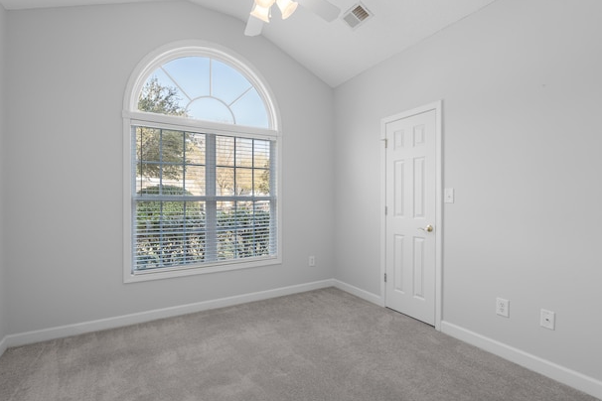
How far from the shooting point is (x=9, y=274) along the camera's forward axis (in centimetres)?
255

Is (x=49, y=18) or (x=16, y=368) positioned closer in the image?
(x=16, y=368)

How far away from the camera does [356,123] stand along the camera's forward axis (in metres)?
3.78

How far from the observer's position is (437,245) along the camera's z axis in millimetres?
2780

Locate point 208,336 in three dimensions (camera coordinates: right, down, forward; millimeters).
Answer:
(-798, 1175, 2686)

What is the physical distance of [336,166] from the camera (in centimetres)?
413

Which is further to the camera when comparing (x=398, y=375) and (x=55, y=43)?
(x=55, y=43)

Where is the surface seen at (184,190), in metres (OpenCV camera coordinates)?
(-1.22, -0.11, 3.27)

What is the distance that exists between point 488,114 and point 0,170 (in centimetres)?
382

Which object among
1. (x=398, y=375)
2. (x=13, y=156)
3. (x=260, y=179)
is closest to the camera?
(x=398, y=375)

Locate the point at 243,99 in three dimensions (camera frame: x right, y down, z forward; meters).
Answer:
(-0.66, -1.17, 3.61)

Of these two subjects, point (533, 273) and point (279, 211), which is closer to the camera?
point (533, 273)

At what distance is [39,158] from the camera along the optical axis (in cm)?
263

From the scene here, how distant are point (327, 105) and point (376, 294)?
2.45 metres

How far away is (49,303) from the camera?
267 cm

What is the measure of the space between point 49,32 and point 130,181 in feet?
4.49

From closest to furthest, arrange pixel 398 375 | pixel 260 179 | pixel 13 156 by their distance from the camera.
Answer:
pixel 398 375
pixel 13 156
pixel 260 179

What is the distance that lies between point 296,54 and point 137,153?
2133mm

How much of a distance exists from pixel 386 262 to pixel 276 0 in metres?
2.64

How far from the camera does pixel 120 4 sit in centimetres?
290

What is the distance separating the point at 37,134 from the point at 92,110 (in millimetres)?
460

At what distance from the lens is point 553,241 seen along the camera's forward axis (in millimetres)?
2048

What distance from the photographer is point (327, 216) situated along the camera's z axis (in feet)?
13.5
